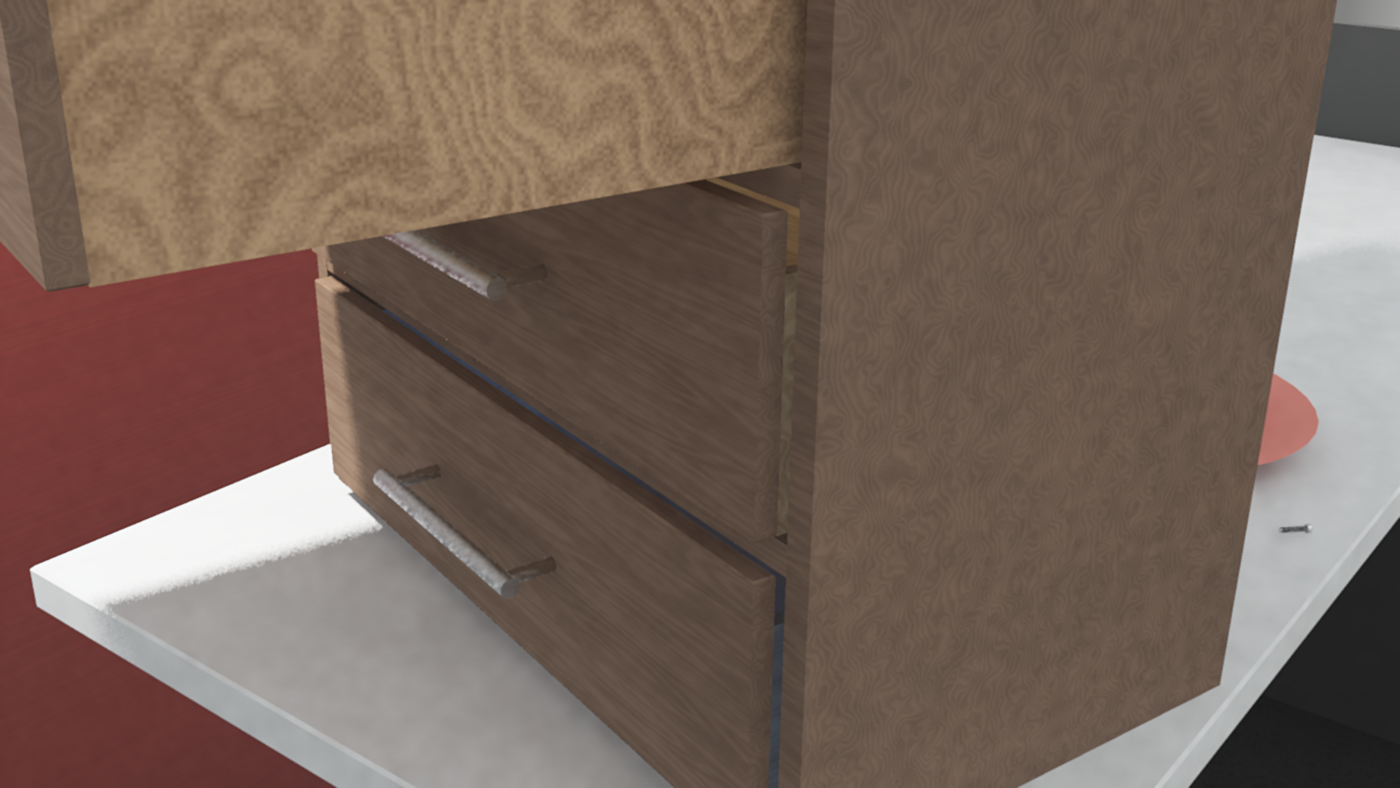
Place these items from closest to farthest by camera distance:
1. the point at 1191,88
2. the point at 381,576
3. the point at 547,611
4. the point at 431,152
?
the point at 431,152 < the point at 1191,88 < the point at 547,611 < the point at 381,576

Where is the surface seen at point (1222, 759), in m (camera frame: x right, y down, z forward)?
(0.751, 0.525, 2.188)

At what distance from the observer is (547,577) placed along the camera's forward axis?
2.586ft

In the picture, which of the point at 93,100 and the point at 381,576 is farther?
the point at 381,576

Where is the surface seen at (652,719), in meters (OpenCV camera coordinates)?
(-0.023, 0.155, 0.727)

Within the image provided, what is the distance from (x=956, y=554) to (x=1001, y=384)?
0.257ft

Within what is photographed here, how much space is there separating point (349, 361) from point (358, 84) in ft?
1.70

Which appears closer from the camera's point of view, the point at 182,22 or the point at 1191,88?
the point at 182,22

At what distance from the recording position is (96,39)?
412 millimetres

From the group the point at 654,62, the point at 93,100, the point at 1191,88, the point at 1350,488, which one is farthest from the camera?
the point at 1350,488

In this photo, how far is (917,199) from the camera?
57.8cm

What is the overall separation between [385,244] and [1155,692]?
48.8 centimetres

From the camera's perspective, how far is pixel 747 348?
0.59m

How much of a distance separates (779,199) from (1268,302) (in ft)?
0.98

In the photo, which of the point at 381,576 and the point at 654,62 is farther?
the point at 381,576

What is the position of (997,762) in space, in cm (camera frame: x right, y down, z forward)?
(14.4, 17.8, 73.5)

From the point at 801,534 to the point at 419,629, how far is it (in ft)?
1.14

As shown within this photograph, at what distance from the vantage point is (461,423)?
0.83 m

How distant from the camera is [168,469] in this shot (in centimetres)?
143.2

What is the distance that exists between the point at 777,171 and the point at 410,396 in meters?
0.38

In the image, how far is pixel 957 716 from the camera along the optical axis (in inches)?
27.69

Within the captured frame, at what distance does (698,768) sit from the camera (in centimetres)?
70.0

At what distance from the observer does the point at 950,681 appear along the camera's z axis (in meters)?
0.69
